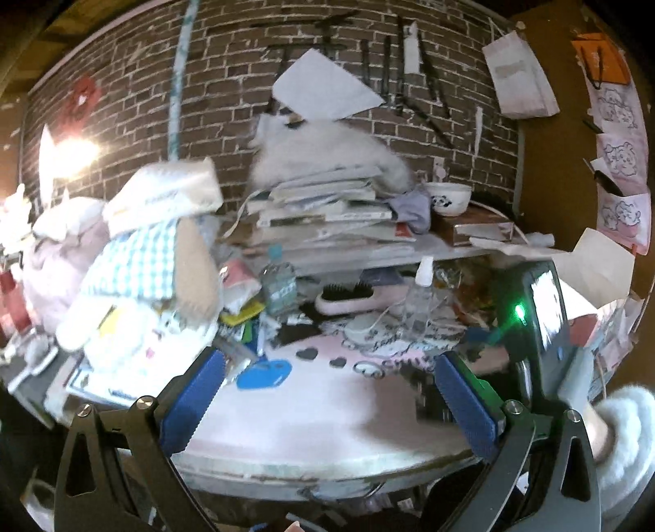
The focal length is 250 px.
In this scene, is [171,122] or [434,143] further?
[434,143]

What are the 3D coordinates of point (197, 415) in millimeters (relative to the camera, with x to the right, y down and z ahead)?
(-51, 53, 79)

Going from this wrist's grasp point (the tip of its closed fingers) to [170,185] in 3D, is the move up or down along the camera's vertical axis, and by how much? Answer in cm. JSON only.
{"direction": "up", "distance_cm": 13.4}

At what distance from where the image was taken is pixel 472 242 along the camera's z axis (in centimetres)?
42.4

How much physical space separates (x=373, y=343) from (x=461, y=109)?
81.1cm

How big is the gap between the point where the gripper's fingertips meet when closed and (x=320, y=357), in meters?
0.202

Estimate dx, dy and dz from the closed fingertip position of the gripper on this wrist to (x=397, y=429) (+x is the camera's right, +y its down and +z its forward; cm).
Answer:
(7.3, 12.1, 8.9)

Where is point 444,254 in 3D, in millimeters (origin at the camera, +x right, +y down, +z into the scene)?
(220, -45, 434)

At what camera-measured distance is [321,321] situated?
0.389 metres

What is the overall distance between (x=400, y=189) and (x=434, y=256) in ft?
0.649

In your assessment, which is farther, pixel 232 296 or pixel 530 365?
pixel 232 296

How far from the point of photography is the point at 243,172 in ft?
2.209

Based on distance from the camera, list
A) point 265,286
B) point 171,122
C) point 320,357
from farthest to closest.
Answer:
point 171,122 → point 265,286 → point 320,357

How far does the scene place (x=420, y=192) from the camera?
0.477 metres

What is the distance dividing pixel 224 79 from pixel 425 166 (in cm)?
68.9

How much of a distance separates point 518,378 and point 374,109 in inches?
29.80

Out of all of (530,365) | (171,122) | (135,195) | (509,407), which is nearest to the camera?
(509,407)

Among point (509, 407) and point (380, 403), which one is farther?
point (380, 403)

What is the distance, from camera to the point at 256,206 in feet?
1.557

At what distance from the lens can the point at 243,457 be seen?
0.608 feet

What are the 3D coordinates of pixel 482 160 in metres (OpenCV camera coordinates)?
(0.542, -0.414, 0.689)

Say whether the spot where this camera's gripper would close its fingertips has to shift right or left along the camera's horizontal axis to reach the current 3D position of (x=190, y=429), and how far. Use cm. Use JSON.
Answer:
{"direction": "left", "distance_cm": 5.1}

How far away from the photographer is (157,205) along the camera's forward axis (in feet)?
0.716

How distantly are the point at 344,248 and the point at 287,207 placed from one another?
0.135 meters

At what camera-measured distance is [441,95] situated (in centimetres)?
59.4

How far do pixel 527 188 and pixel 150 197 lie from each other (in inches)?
40.40

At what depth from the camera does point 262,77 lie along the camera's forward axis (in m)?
0.548
